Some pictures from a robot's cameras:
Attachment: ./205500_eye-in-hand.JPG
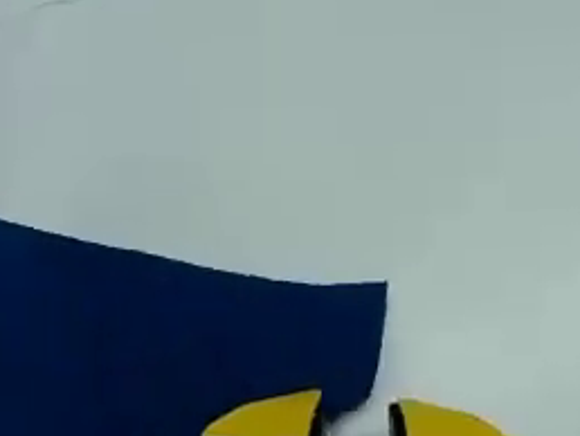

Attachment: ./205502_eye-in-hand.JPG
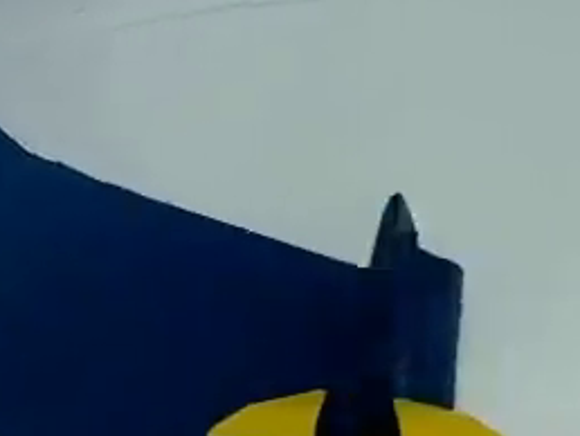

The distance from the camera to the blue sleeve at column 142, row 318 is 0.17 m.
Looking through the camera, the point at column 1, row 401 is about 0.16 m away.
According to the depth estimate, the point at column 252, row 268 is 0.18 m from the camera.
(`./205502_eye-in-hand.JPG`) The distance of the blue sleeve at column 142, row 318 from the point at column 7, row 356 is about 0.07 m.
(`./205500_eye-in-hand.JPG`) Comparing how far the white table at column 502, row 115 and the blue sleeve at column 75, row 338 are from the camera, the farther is the white table.
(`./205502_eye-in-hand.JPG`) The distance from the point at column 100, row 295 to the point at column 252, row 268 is 0.07 m.
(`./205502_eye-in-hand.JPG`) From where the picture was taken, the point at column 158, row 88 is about 0.27 m away.
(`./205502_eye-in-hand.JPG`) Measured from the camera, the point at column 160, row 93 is 0.27 m away.
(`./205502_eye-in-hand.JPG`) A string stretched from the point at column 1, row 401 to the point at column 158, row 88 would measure 0.19 m.
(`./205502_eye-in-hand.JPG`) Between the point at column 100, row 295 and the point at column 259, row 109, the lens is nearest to the point at column 100, row 295.
